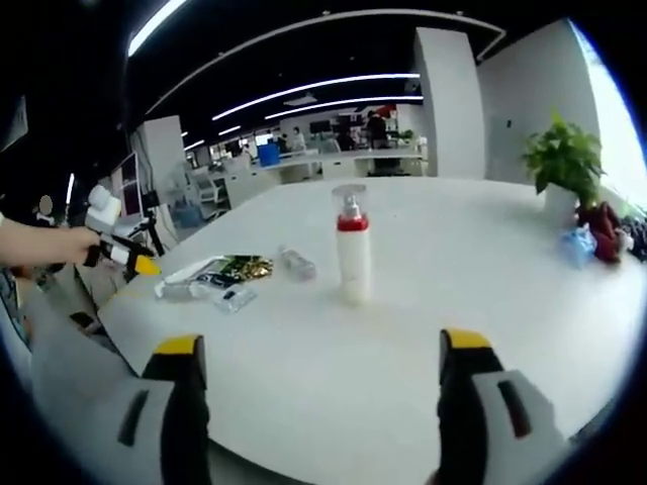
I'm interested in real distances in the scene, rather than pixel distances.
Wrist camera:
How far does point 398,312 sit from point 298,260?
Approximately 19.5 cm.

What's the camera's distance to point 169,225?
Approximately 180.3 cm.

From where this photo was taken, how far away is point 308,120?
Approximately 524.3 cm.

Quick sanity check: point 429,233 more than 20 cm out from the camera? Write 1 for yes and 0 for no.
1

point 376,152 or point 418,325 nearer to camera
Point 418,325.

